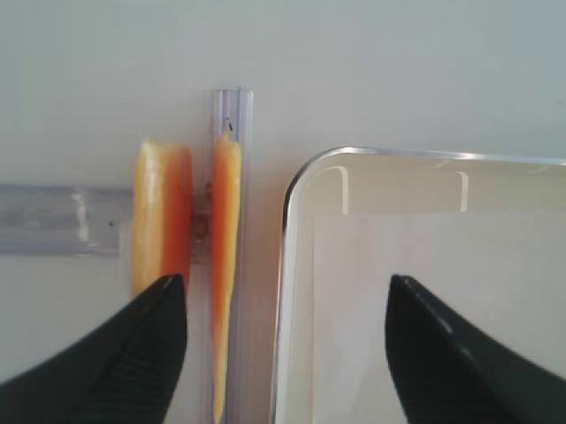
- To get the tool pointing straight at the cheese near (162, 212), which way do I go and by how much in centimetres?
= 3.6 left, 1.9 up
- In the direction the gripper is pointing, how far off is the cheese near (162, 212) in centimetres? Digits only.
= 1.4
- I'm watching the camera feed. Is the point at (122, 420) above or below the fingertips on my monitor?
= below
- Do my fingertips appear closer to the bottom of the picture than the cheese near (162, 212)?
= yes
